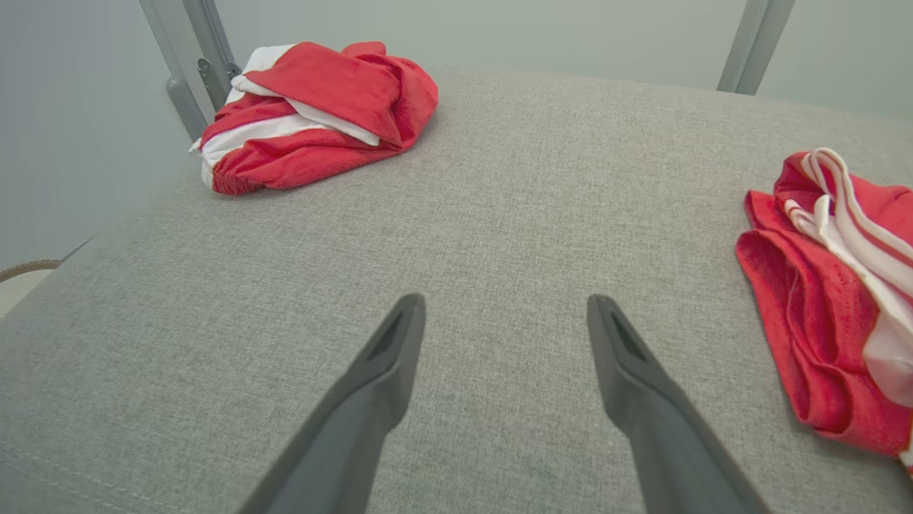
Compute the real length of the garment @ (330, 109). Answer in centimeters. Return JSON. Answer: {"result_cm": 15.3}
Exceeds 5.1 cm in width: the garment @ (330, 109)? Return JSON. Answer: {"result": true}
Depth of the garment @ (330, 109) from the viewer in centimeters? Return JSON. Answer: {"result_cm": 25.7}
